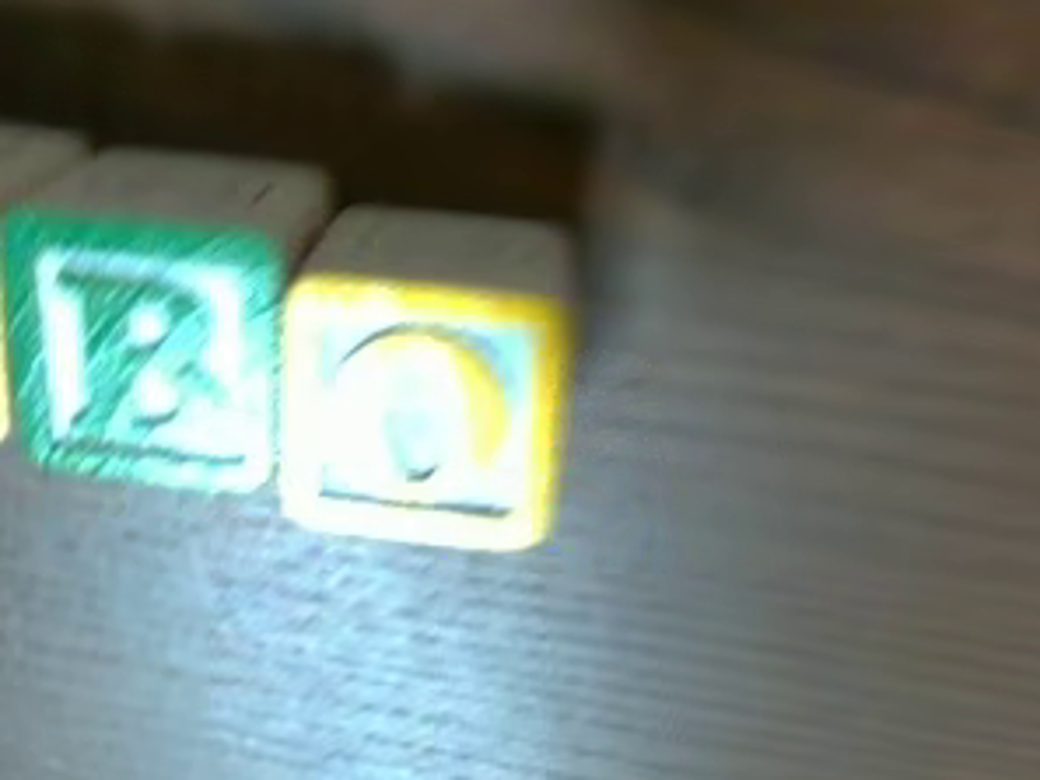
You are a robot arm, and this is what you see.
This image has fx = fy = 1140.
the block seen at (x=428, y=334) width across = 3 cm.
the block seen at (x=428, y=334) camera range = 12 cm.
